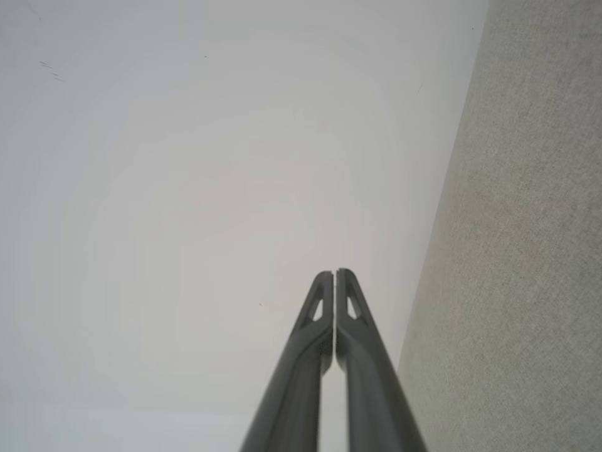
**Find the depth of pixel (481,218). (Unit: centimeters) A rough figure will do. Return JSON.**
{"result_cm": 27}

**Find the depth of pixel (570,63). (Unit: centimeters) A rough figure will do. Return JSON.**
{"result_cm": 17}

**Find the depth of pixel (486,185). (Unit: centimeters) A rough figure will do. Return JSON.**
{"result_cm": 27}

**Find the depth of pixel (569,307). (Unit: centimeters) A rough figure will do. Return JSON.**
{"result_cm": 16}

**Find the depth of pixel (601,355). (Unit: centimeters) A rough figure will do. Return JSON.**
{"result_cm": 14}

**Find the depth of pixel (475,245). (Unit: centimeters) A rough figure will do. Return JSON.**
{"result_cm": 28}

